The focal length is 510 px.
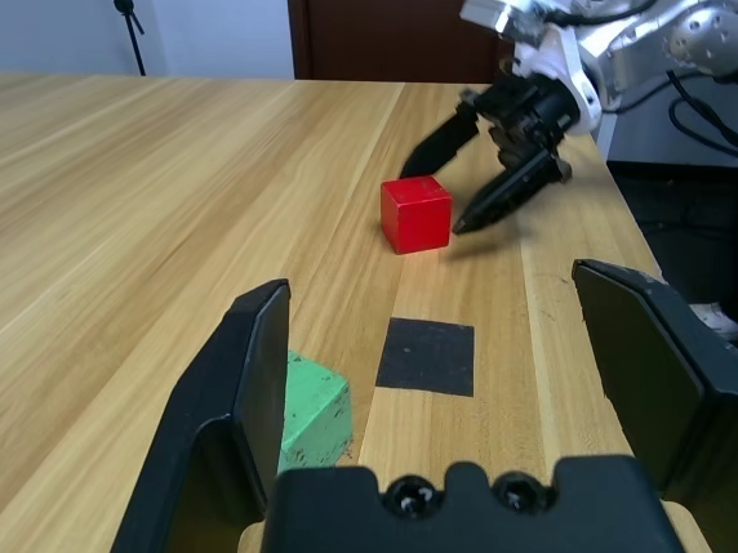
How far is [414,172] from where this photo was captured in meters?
0.383

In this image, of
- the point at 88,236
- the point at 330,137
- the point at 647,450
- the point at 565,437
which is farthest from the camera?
the point at 330,137

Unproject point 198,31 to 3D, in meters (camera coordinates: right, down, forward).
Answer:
(-0.608, -0.875, 1.791)

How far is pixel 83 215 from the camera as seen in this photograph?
0.408 meters

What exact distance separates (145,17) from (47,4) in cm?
41.3

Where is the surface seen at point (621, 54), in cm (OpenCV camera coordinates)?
(16.4, -14.4, 32.4)

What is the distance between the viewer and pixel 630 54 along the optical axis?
32.5cm

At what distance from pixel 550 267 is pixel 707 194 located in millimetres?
2018

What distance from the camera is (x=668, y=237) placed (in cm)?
169.4

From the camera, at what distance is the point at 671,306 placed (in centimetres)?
8.9

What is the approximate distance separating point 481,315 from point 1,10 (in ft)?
5.016

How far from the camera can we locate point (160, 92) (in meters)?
0.690

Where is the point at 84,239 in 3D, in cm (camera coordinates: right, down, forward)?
(-21.2, -2.8, 37.8)

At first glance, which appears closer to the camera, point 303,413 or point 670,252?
point 303,413

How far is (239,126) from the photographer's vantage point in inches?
22.60

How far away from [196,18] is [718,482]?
6.701ft

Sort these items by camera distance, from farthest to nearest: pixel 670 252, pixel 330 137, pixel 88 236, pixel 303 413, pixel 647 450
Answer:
pixel 670 252 > pixel 330 137 > pixel 88 236 > pixel 303 413 > pixel 647 450

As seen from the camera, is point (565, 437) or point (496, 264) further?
point (496, 264)

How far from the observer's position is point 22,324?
296mm

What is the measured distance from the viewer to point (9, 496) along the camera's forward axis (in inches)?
8.12

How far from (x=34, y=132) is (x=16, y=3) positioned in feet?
3.429

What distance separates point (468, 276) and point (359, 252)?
0.261ft

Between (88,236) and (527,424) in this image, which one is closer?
(527,424)
